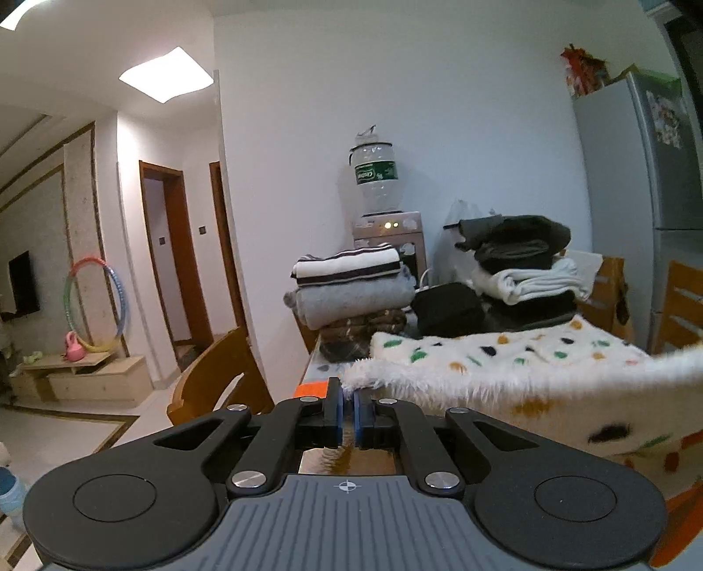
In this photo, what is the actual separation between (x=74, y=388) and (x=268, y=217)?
2.591m

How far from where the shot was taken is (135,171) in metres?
2.413

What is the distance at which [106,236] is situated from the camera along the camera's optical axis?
7.510ft

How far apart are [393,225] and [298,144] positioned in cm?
60.2

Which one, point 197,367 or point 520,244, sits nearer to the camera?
point 197,367

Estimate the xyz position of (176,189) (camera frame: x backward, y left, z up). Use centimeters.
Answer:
(-333.8, 199.5, 135.4)

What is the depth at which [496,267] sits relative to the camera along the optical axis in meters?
0.863

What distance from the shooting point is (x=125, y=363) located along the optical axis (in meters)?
2.340

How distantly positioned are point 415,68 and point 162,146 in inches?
113.24

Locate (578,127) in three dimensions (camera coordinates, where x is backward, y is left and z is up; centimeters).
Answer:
(-127.7, -128.5, 97.8)

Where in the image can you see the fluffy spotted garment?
(505, 374)

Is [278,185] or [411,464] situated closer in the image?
[411,464]

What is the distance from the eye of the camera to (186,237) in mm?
3485

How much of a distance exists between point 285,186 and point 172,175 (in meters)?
2.610

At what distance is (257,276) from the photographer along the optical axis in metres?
1.524

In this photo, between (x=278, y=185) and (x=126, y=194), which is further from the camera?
(x=126, y=194)

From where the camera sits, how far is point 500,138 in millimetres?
1324

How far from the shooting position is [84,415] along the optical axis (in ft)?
6.820
